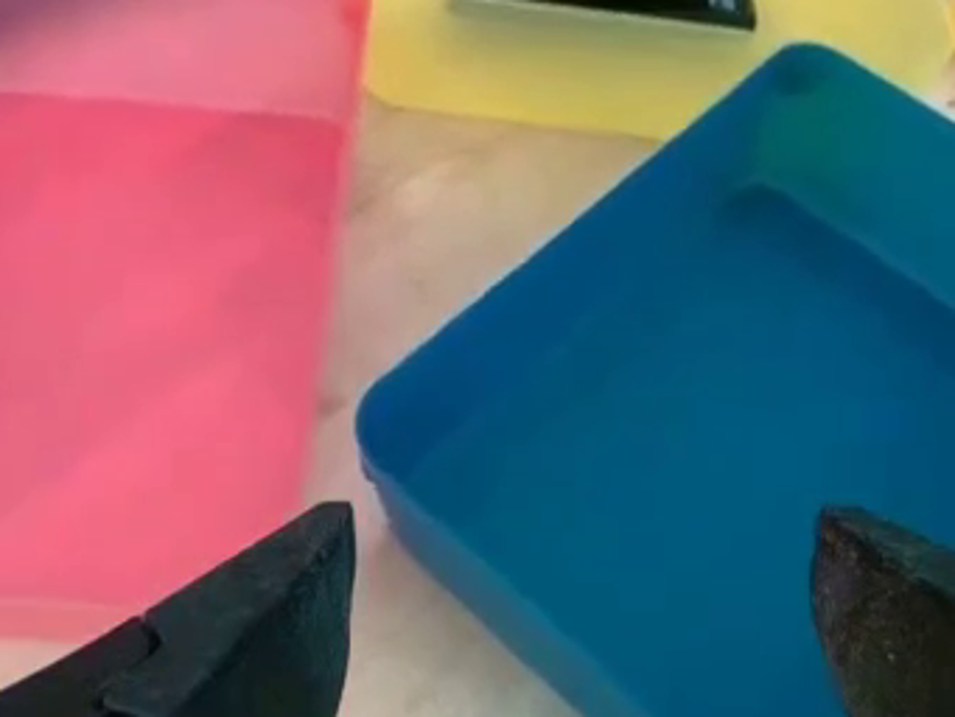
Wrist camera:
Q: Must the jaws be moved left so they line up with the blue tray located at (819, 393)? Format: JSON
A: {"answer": false}
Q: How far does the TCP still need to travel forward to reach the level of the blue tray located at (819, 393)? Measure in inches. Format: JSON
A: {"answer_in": 9.2}
